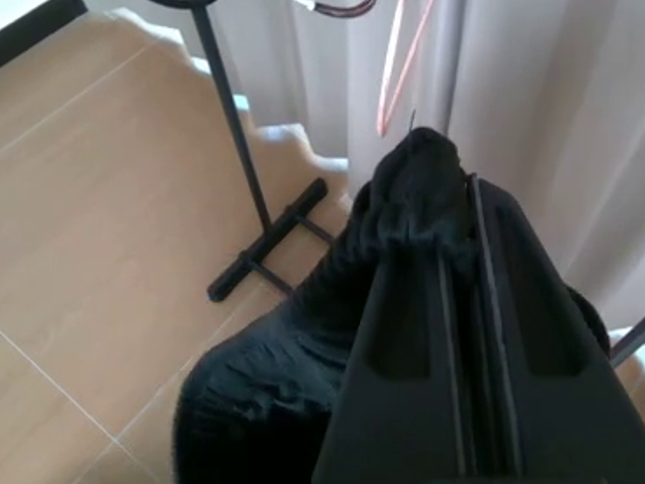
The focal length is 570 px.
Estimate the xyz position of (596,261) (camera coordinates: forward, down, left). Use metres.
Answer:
(1.044, 0.039, -0.532)

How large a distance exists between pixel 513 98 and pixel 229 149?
927 millimetres

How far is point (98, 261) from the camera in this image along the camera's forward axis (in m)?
1.476

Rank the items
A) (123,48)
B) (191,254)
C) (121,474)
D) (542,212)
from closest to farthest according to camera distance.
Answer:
(542,212) → (121,474) → (191,254) → (123,48)

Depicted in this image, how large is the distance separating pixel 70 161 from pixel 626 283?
141.5 cm

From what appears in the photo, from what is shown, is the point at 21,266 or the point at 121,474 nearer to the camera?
the point at 121,474

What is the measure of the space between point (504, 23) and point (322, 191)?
805 millimetres

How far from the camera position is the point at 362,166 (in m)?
1.313

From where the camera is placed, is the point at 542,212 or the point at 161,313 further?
the point at 161,313

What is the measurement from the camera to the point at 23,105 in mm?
1736

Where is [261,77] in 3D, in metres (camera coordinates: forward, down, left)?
(1.415, -0.401, 0.145)

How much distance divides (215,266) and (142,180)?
1.107 ft

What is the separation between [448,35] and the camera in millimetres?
817

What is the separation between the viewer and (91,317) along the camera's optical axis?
4.606 ft

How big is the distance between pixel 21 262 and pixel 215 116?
61.4cm

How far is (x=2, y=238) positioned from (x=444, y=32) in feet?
4.024

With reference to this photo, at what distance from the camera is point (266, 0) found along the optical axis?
1.153m

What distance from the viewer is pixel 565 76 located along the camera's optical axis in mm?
765

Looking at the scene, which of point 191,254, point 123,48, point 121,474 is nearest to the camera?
point 121,474

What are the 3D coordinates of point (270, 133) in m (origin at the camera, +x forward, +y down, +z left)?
(1.605, -0.300, 0.140)

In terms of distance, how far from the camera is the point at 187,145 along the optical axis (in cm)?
163.3

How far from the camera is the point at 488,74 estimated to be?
84.3cm

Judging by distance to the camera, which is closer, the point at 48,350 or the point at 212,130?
the point at 48,350
